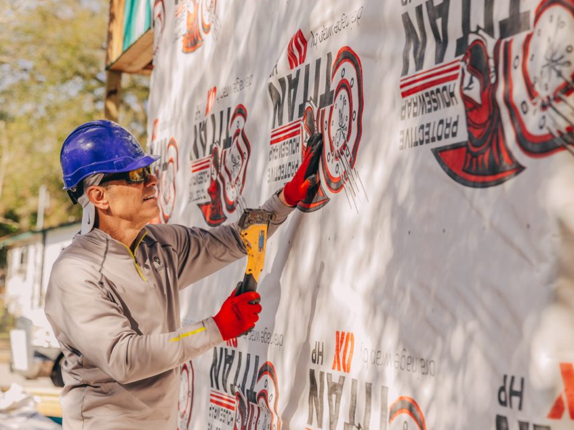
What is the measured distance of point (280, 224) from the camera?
12.9 feet

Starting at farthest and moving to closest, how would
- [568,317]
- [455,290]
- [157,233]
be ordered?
[157,233]
[455,290]
[568,317]

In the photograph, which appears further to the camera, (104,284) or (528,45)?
(104,284)

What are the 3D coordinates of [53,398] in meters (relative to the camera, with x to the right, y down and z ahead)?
(-3.11, 2.45, 11.14)

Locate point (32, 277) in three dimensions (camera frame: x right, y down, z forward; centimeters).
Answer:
(-1034, 253, 3393)

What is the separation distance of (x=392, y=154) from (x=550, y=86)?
89cm

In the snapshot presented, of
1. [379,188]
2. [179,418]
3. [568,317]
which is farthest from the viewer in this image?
[179,418]

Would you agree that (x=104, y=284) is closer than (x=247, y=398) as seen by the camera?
Yes

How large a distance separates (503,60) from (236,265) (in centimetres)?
243

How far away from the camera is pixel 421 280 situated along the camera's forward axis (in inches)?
108

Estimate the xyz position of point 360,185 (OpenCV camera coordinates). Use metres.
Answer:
(0.29, -0.12, 3.24)

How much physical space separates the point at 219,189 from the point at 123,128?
1.19 meters

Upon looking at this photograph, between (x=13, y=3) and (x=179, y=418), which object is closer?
(x=179, y=418)

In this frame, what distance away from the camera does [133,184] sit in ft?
11.6

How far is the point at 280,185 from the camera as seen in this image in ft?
13.2

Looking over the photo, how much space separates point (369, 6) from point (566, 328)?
1615mm

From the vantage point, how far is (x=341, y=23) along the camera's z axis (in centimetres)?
349

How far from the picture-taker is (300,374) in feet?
11.9

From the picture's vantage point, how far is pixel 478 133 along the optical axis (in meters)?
2.47

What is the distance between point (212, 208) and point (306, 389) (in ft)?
5.68

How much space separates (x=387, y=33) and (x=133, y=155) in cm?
120

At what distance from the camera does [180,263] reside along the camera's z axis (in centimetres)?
395

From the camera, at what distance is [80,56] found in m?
29.0
